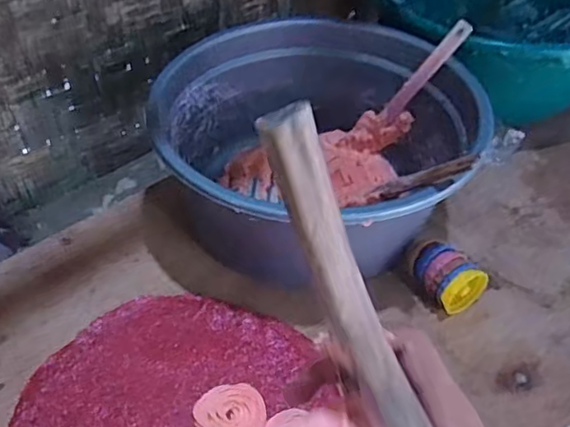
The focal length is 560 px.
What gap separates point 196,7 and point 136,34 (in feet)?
0.377

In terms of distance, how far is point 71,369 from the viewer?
1.993 ft

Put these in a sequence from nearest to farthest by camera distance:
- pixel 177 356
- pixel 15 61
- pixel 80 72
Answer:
1. pixel 177 356
2. pixel 15 61
3. pixel 80 72

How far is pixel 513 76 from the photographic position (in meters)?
0.895

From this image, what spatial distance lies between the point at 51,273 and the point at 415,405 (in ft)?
1.973

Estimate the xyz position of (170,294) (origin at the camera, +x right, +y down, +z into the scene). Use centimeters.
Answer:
(-14.8, 10.6, 70.0)

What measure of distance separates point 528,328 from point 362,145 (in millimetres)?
335

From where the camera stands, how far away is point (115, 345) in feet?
2.095

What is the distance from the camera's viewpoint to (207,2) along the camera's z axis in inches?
39.04

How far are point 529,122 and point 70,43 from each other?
701 mm

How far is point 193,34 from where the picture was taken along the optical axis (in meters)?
1.005

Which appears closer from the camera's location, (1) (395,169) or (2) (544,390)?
(2) (544,390)

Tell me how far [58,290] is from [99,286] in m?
0.052

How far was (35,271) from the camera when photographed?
0.713 m

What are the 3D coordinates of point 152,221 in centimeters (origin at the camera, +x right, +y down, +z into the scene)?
(-18.9, 1.6, 78.6)

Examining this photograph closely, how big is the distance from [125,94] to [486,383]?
2.312 ft

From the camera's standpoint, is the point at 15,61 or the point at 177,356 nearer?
the point at 177,356

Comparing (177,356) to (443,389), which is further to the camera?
(177,356)

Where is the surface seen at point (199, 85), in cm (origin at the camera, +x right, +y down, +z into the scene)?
(-12.4, -17.0, 82.3)

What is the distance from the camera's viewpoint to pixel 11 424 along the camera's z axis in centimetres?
54.7

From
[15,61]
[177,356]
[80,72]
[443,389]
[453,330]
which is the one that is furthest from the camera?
[80,72]

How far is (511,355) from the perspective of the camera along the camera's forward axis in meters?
0.677

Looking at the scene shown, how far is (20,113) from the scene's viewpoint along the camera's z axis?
0.838 m
